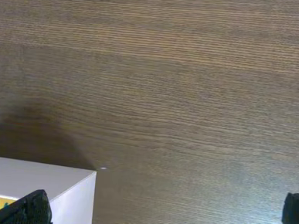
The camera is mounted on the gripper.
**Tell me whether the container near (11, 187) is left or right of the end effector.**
Left

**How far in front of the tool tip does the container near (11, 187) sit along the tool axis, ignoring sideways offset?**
10.5 cm

